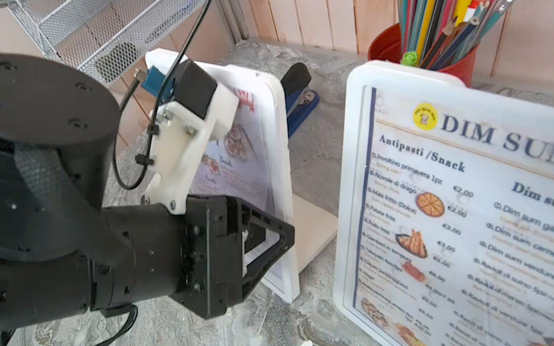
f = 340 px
the blue stapler at (301, 97) camera depth	51.7 centimeters
spatial distance the spot at pixel (400, 276) to the red pencil cup at (425, 48)	22.3 centimeters
d(the blue stapler at (301, 97), the spot at pixel (228, 54))	28.7 centimeters
depth reading for the red pencil cup at (425, 48)	36.5 centimeters
the spot at pixel (171, 4) z distance from camera	57.1 centimeters
camera-to-spot at pixel (504, 163) distance	16.9 centimeters
camera range gap the spot at pixel (228, 54) over the spot at pixel (400, 276)	48.5 centimeters
